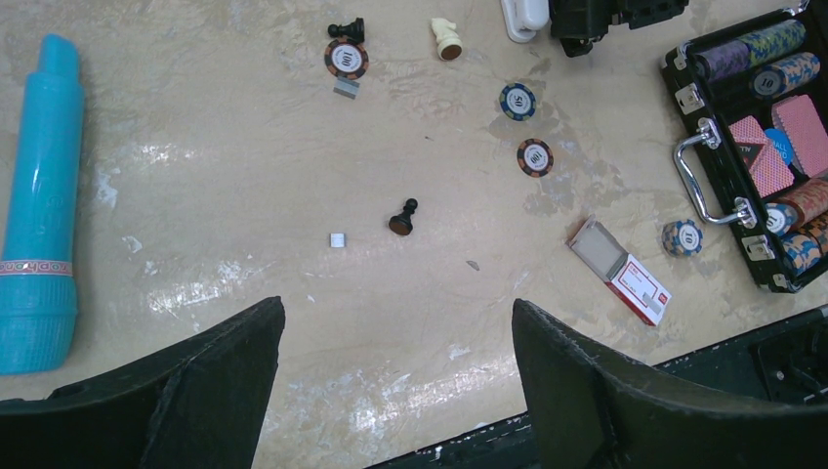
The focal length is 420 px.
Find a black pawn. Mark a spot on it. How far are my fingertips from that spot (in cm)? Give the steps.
Where the fingertips would meet: at (397, 307), depth ≈ 14.8 cm
Black pawn: at (400, 225), depth ≈ 35.7 cm
Forward = object depth − fingertip depth = 35.7 − 14.8 = 20.9 cm
Right of the fingertips ≈ -0.9 cm
Down from the fingertips ≈ -3.5 cm
Total distance = √(forward² + right² + down²) = √(20.9² + (-0.9)² + (-3.5)²) = 21.2 cm
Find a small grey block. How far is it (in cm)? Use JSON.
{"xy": [346, 87], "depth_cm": 37.4}
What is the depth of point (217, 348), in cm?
9.7
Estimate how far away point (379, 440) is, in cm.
34.3
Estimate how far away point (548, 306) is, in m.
0.403
